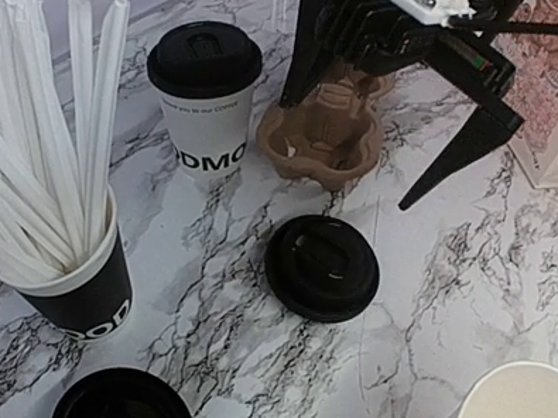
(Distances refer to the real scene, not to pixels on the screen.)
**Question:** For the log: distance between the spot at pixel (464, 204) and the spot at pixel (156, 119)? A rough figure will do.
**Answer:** 0.31m.

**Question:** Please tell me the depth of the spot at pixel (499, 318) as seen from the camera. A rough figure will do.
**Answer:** 0.35m.

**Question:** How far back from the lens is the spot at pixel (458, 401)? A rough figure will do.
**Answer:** 0.31m.

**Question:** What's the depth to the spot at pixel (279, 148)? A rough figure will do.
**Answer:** 0.41m.

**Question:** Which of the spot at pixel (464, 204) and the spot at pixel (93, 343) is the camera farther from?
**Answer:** The spot at pixel (464, 204).

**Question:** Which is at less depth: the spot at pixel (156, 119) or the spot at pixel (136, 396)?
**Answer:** The spot at pixel (136, 396).

